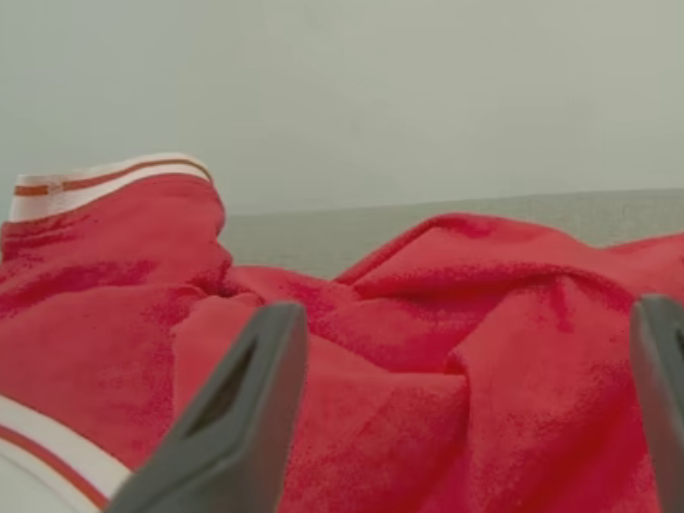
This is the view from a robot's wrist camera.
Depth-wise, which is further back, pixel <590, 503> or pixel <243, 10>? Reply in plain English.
Pixel <243, 10>, it's more distant.
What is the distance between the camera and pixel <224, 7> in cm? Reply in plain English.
Around 62.8 cm.
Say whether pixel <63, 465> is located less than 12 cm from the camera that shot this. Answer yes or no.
no
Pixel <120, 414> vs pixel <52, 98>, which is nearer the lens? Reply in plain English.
Should be pixel <120, 414>.
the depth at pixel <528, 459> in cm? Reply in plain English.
The camera is 21.2 cm from pixel <528, 459>.
